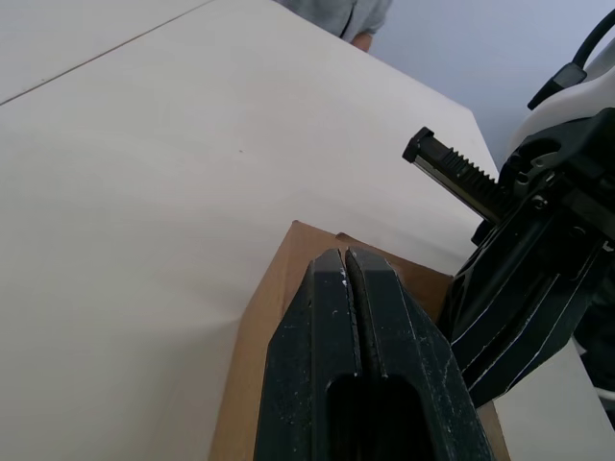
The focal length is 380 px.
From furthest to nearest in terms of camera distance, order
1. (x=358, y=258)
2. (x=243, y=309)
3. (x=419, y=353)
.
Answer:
(x=243, y=309)
(x=358, y=258)
(x=419, y=353)

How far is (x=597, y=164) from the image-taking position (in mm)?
100

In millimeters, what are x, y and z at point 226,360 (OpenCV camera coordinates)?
(-30, 49, 140)

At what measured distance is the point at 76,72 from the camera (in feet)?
0.767

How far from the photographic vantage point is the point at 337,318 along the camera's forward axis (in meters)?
0.065

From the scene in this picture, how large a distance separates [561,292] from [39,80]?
27.0 centimetres

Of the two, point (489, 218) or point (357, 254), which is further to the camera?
point (489, 218)

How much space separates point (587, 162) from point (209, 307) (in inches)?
5.34

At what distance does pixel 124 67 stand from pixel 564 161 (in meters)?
0.270

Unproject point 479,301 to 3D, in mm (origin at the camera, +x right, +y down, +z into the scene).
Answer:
(46, 19, 100)

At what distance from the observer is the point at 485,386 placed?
8.9cm

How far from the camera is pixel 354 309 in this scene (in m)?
0.069

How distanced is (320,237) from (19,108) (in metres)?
0.179

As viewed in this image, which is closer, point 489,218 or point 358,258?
point 358,258

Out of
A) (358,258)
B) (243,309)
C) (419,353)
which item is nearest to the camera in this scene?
(419,353)

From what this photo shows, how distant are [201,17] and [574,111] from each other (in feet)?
1.261

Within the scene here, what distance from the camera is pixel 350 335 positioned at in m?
0.062

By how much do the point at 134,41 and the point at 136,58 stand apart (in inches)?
1.18

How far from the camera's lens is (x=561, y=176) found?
0.348 ft

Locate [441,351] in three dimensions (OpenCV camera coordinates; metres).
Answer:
(0.022, 0.020, 0.061)

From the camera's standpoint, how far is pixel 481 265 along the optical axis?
0.109m

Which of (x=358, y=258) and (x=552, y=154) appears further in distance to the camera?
(x=552, y=154)

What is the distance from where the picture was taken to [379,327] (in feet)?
0.205
